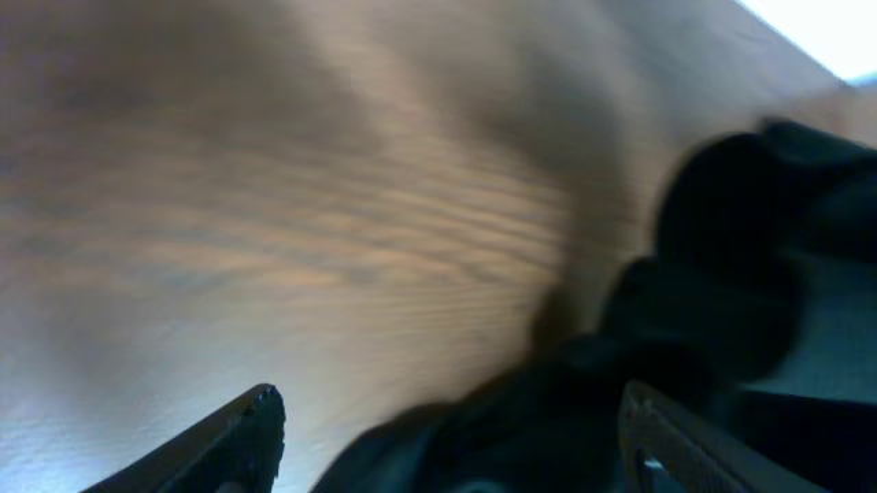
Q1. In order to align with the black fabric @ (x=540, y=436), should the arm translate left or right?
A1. Horizontally, the black fabric @ (x=540, y=436) is offset from the gripper to the right.

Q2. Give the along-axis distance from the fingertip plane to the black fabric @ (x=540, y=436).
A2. The black fabric @ (x=540, y=436) lies ahead of the gripper tips, along the gripper axis, by 11.1 cm.

